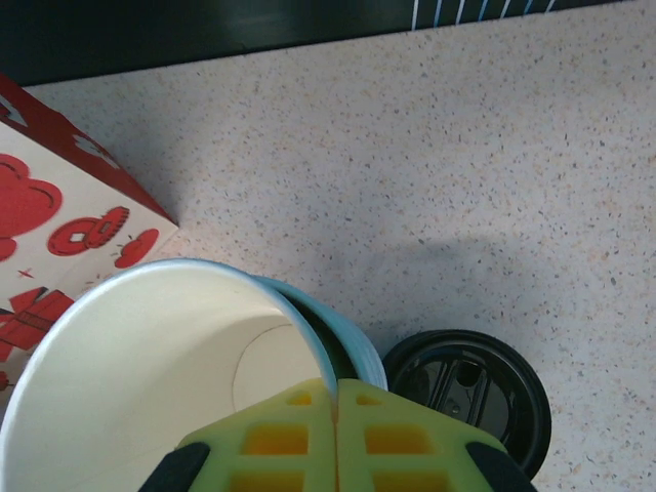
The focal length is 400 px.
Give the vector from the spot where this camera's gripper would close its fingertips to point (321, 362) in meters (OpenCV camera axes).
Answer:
(-0.003, -0.011, -0.009)

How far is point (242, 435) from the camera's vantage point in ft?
0.22

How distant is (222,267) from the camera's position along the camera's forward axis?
0.309ft

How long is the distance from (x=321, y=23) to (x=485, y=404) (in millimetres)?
309

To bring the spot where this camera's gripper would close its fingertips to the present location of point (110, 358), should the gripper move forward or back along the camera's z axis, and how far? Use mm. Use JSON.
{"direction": "forward", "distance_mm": 23}

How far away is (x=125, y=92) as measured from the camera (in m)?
0.36

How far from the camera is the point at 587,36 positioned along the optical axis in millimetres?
322

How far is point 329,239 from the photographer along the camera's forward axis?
310 mm

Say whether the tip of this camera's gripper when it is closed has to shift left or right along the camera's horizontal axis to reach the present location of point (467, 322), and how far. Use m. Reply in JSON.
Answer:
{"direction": "right", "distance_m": 0.098}

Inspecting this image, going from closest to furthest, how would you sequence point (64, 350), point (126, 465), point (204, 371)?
point (64, 350) → point (126, 465) → point (204, 371)

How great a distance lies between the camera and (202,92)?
349mm

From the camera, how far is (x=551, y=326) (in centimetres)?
28.0

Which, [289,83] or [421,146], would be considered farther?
[289,83]

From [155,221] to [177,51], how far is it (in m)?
0.16

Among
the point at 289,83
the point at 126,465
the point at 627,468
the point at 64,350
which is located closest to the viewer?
the point at 64,350

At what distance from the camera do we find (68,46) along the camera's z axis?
1.083ft

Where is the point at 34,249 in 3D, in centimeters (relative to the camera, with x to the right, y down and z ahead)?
(-17.3, 0.0, 23.3)

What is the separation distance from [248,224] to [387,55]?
0.18 m

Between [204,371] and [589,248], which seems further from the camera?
[589,248]

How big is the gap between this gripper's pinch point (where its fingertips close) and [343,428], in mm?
27

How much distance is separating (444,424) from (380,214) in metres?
0.25

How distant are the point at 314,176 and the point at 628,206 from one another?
0.23 metres

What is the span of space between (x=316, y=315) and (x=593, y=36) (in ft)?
1.17

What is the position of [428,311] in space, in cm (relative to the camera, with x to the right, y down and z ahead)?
(7.2, 4.4, 29.1)

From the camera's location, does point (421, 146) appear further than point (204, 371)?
Yes

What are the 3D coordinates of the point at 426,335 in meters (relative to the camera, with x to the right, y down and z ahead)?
(0.055, 0.049, 0.228)

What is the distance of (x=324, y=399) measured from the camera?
79 mm
